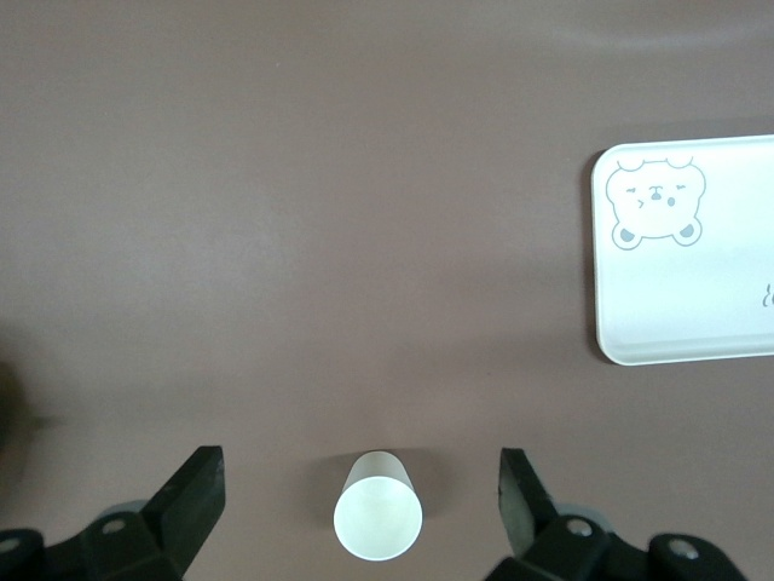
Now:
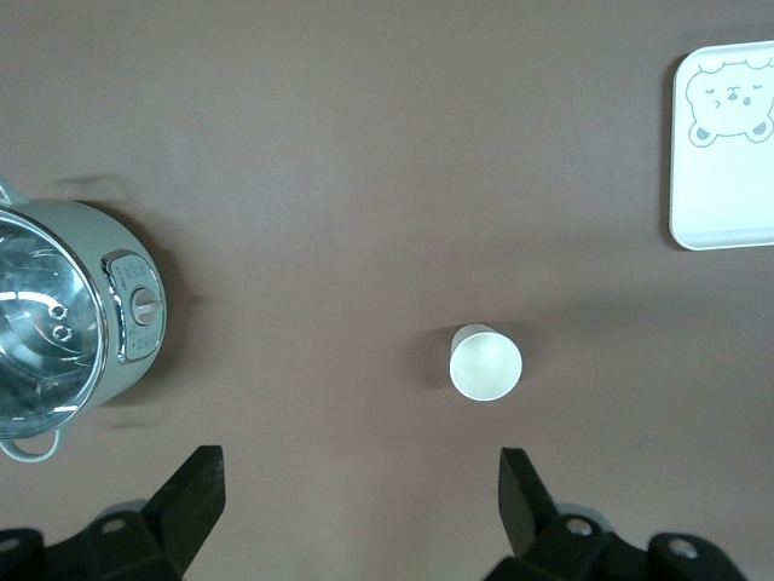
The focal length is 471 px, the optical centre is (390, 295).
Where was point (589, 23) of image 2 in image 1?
[497, 114]
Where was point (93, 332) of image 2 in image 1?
out of view
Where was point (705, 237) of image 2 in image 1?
[635, 350]
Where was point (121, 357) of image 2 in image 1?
out of view
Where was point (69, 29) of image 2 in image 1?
out of view
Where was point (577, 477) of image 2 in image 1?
out of view
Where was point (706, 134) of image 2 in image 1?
[631, 236]
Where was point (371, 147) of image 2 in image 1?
[253, 245]
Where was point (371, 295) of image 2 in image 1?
[254, 417]
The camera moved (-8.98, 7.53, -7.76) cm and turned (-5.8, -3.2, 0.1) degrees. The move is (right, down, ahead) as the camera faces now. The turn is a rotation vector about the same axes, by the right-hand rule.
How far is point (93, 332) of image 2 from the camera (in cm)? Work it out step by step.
In image 1: out of view, so can't triangulate
Depth by eye ≈ 50.5 cm
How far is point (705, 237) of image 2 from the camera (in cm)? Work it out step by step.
In image 1: (635, 350)
Lens distortion: small
With the camera's turn undone = (635, 350) rotated by (5.8, 3.2, -0.1) degrees = (668, 303)
Parallax in y = 303 − 237 = 66 px
Pixels from centre = 303 − 295 = 8 px
Depth = (focal length × move down − pixels from centre × move ahead) / parallax = (471 × 7.53 − 8 × (-7.76)) / 66 = (3546.63 − (-62.08)) / 66 = 3608.71 / 66 = 54.7 cm
